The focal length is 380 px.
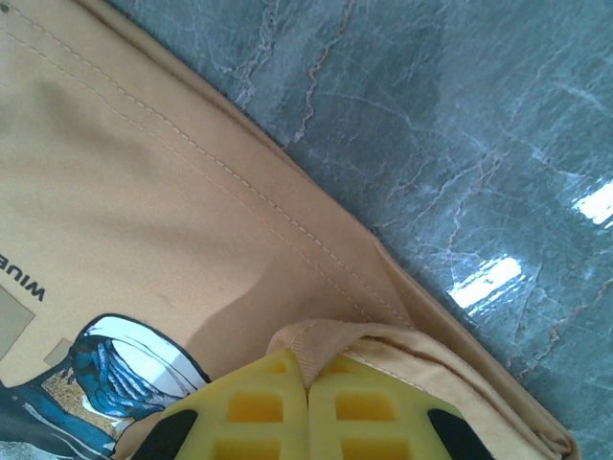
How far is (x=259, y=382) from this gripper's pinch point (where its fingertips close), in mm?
24

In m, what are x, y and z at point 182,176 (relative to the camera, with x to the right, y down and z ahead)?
(-0.035, -0.014, 0.103)

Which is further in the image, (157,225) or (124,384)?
(124,384)

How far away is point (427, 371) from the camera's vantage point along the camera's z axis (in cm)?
10.3

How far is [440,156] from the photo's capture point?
0.305 feet

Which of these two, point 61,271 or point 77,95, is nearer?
point 77,95

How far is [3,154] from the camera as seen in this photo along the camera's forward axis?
10.8cm

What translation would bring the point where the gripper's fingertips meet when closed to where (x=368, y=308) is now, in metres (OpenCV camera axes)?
(0.017, -0.011, 0.016)

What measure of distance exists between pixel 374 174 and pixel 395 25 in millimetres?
35

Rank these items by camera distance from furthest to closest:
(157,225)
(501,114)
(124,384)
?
(124,384) → (157,225) → (501,114)

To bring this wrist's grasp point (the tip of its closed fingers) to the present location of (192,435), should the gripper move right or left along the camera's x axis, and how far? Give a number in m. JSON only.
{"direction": "left", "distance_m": 0.018}

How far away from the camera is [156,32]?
0.092m

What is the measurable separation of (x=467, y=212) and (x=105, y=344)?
0.424 ft

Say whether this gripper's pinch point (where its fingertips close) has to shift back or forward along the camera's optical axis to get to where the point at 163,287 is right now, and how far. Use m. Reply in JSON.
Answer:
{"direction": "forward", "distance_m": 0.027}

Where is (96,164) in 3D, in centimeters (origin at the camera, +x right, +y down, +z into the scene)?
(-6.1, -1.8, 10.6)

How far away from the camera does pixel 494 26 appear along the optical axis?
3.16 inches

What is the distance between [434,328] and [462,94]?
0.064 meters

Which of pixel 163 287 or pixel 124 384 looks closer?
pixel 163 287

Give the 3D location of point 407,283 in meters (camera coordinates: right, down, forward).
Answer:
(0.027, 0.016, 0.106)

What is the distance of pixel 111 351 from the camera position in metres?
0.135

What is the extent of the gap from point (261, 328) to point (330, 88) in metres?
0.075

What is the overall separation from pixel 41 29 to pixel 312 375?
0.351ft

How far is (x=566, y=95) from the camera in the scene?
0.083 meters

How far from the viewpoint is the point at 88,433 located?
155 mm

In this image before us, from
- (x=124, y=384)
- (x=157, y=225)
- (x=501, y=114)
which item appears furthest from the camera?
(x=124, y=384)

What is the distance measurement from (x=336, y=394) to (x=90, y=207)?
9.1 cm

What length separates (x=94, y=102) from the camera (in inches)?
3.87
